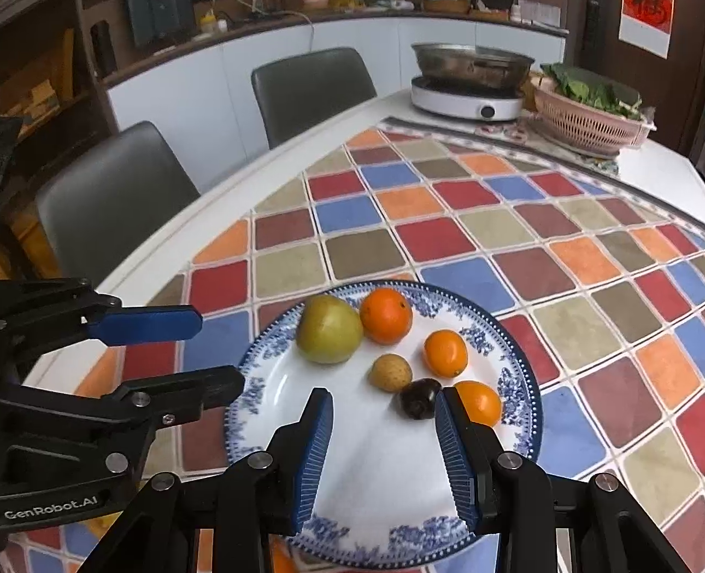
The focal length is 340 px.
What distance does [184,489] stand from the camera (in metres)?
0.064

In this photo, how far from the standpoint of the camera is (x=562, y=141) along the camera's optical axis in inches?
19.63

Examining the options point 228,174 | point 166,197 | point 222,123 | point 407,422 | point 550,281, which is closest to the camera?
point 407,422

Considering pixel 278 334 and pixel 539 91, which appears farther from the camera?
pixel 539 91

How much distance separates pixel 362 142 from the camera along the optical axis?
0.537 meters

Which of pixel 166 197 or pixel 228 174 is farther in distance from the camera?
pixel 228 174

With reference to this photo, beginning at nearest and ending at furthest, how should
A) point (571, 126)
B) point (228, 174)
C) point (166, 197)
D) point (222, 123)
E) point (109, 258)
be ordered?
point (571, 126), point (109, 258), point (166, 197), point (222, 123), point (228, 174)

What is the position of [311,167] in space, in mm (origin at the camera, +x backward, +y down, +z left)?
(-481, -178, 64)

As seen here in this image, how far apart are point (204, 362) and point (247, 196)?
262 millimetres

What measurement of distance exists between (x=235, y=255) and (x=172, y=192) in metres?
0.507

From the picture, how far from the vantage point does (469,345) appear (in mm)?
236

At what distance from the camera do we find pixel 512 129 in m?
0.565

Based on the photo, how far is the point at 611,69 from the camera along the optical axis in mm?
1225

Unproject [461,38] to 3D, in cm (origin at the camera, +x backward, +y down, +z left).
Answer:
(-132.8, -129.5, -51.9)

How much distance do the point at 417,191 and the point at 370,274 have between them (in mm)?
158

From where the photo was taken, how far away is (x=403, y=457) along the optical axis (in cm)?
19.0

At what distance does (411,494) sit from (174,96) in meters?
1.035

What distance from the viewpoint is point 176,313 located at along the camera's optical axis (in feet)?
0.474

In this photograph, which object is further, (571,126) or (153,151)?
(153,151)

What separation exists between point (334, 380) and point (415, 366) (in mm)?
59

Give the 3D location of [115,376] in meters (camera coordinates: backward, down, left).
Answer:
(-0.258, 0.081, 0.232)

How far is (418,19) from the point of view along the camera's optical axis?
53.51 inches

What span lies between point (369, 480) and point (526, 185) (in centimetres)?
41.4
